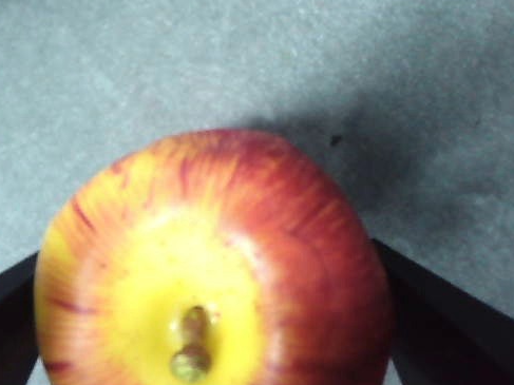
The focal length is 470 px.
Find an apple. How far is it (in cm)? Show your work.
Pixel: (211, 267)
Edges: (38, 262), (379, 262)
Span in pixels = 379 - 38 = 341 px
Real span ~ 6.2 cm
Depth = focal length * real span / span in pixels = 470 * 6.2 / 341 = 8.5 cm
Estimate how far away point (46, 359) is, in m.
0.085
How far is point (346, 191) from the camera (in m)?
0.136
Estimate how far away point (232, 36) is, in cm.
14.2
